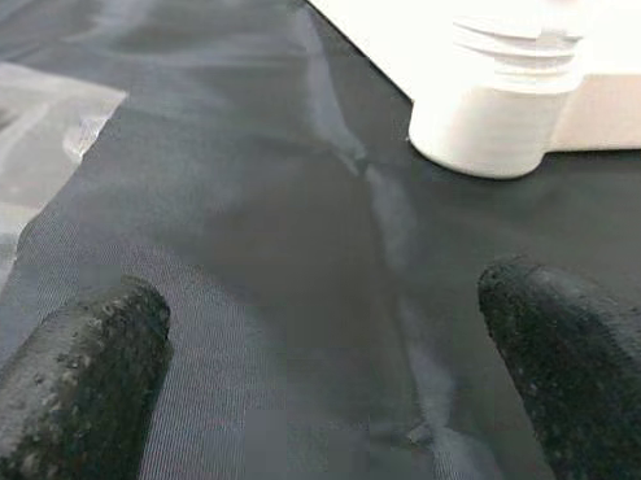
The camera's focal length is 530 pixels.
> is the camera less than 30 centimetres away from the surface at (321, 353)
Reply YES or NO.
YES
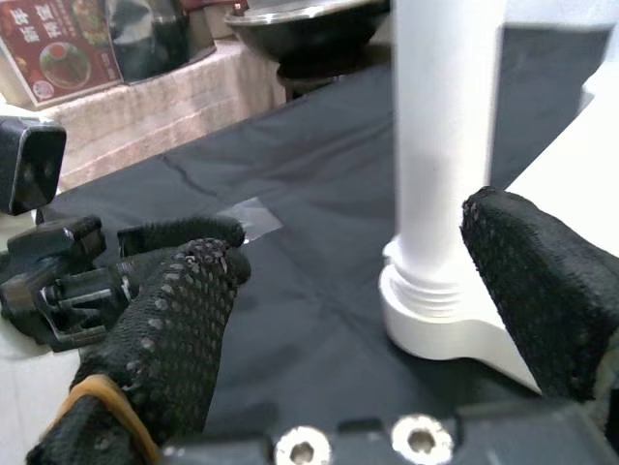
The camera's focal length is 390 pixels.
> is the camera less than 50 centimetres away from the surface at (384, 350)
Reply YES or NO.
YES
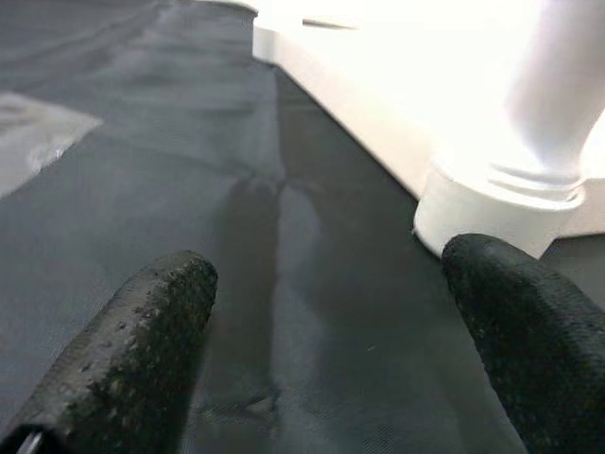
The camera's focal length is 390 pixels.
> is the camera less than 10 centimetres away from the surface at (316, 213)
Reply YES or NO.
NO
